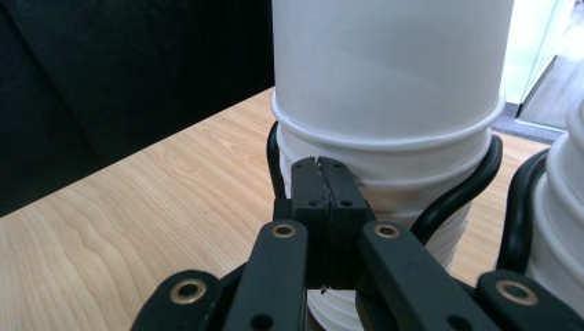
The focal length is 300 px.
In the comparison between the point at column 234, row 170 and the point at column 115, row 282, the closer to the camera is the point at column 115, row 282.
The segment joining the point at column 464, row 123 and the point at column 115, row 282 has a length of 26.9 centimeters.
From the camera's viewpoint, the closer of the point at column 81, row 213 and the point at column 464, row 123 is the point at column 464, row 123.
From the viewpoint of this photo, the point at column 407, row 248 is 6.3 centimeters away.
The Euclidean distance from the point at column 407, row 248 to the point at column 262, row 25 measures 133.8 centimeters.
Relative to the camera, the point at column 262, row 25 sits at a depth of 124.9 centimeters.
